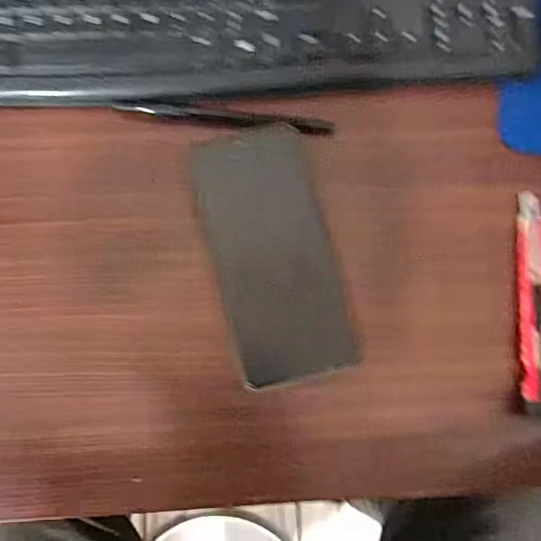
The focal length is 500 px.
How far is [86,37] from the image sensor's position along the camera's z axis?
1.104ft

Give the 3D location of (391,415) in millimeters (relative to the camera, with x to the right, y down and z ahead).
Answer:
(77, 92, 319)

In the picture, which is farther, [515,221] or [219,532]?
[219,532]

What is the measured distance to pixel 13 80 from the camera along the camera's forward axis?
13.05 inches

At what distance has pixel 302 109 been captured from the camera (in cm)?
34.3

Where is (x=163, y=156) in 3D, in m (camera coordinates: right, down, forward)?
(-0.072, -0.076, 0.335)

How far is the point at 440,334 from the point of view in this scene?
0.325 metres

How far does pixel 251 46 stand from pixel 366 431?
0.870 ft

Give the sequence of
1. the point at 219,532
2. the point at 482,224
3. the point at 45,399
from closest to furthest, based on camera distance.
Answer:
1. the point at 45,399
2. the point at 482,224
3. the point at 219,532

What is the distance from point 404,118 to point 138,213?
19.3cm

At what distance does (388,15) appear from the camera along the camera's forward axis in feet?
1.161

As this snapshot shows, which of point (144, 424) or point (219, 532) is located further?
point (219, 532)

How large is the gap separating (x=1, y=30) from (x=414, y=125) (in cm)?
28.6

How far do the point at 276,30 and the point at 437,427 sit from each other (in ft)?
0.924

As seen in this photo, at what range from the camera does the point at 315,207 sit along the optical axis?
33.7cm

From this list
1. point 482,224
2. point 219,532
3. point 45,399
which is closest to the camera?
point 45,399

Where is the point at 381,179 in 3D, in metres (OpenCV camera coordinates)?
(0.075, -0.061, 0.343)

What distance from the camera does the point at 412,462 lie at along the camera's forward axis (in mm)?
316

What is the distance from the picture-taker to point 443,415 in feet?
1.035

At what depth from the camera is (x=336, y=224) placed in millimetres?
337

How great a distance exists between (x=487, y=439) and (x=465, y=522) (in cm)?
25.4

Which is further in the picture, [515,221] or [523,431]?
[515,221]

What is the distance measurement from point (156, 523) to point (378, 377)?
2.646 ft
